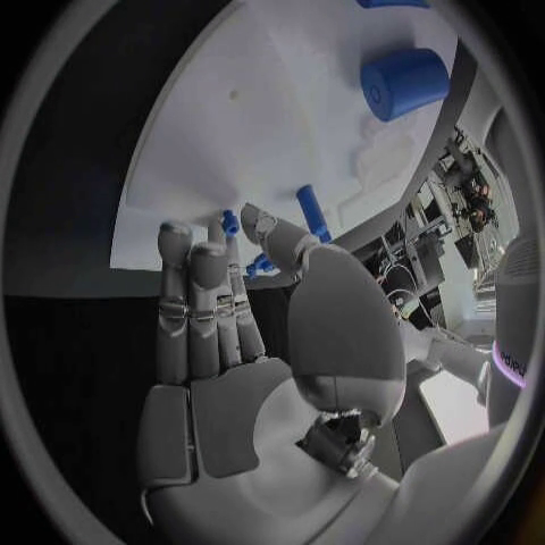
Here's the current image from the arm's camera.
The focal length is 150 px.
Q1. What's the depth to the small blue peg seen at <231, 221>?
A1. ~12.3 cm

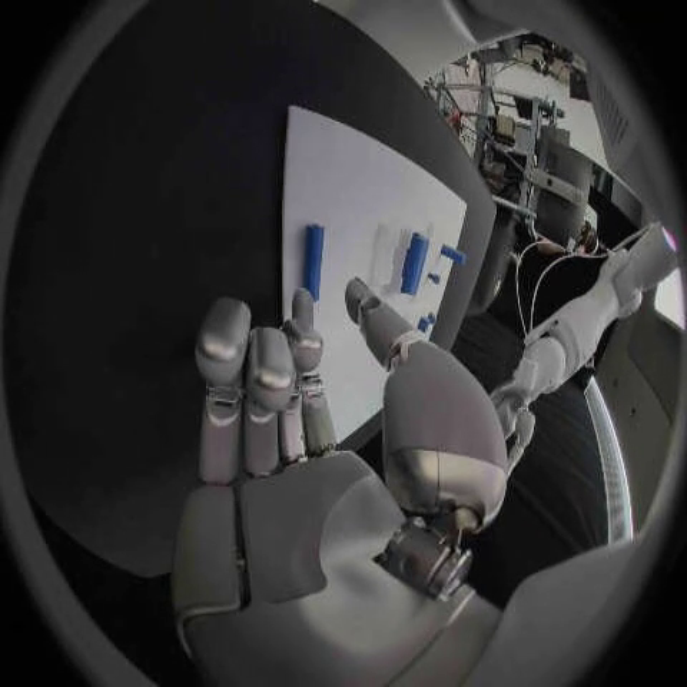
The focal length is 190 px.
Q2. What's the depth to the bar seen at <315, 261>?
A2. ~14.0 cm

